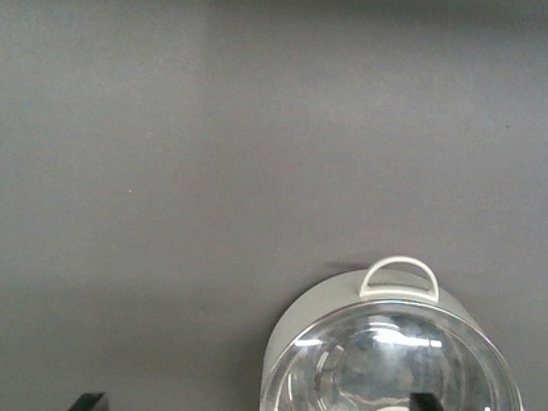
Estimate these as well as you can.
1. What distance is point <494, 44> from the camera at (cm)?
Roughly 55.2 cm.
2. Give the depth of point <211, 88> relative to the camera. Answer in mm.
Roughly 565 mm.
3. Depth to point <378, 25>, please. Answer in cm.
Roughly 55.5 cm.
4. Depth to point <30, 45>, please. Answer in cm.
Roughly 56.9 cm.
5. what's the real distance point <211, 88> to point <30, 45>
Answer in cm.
Roughly 20.4 cm.
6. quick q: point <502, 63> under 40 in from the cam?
Yes.
